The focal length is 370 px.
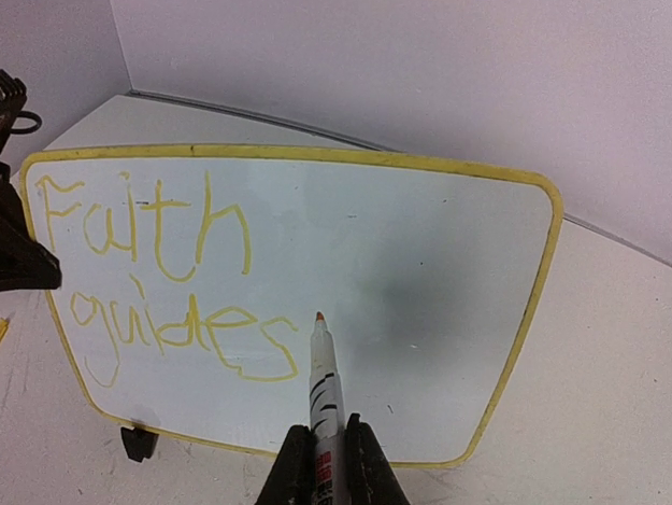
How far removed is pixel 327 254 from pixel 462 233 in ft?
0.226

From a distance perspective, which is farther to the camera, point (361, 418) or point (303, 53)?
point (303, 53)

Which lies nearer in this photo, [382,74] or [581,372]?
[581,372]

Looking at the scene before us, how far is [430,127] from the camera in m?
0.498

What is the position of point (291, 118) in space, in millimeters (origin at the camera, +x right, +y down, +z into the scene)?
(-74, -225, 596)

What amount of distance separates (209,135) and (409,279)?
1.524 ft

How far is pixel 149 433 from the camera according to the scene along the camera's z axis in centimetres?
24.9

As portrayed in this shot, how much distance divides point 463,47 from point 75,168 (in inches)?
16.91

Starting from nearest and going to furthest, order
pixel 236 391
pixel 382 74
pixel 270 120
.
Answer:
pixel 236 391, pixel 382 74, pixel 270 120

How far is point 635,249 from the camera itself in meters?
0.448

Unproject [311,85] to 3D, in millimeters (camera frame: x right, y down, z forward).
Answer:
(-37, -257, 532)

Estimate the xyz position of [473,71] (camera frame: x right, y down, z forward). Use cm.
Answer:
(17.5, -22.8, 40.9)

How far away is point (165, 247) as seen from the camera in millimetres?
188

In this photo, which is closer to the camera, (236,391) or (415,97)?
(236,391)

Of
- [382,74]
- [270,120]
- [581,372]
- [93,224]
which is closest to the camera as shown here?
[93,224]

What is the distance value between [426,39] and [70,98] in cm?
66.0

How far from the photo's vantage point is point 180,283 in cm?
19.7

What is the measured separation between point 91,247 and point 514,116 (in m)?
0.480

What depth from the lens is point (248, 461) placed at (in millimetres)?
256

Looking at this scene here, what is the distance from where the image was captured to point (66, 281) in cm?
20.1

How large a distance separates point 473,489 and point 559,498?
0.086 meters

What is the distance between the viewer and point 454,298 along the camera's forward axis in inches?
7.57

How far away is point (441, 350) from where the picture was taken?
0.676ft
